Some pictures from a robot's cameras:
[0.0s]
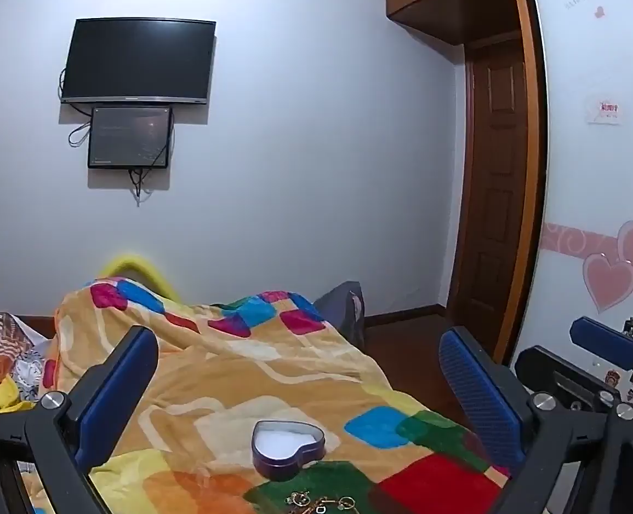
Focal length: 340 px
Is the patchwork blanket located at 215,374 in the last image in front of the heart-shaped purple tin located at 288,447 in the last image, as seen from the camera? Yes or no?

no

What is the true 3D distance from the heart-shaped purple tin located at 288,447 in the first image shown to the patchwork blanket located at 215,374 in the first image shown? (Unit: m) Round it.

0.2

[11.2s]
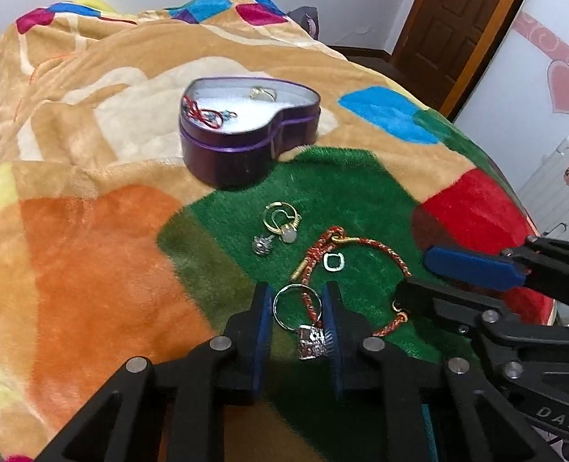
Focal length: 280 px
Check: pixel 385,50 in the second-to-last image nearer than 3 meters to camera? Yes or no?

yes

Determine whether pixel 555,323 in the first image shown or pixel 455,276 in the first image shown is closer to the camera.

pixel 555,323 in the first image shown

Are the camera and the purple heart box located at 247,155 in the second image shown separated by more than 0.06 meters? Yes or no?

yes

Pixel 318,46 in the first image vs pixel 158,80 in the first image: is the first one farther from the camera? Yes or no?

yes

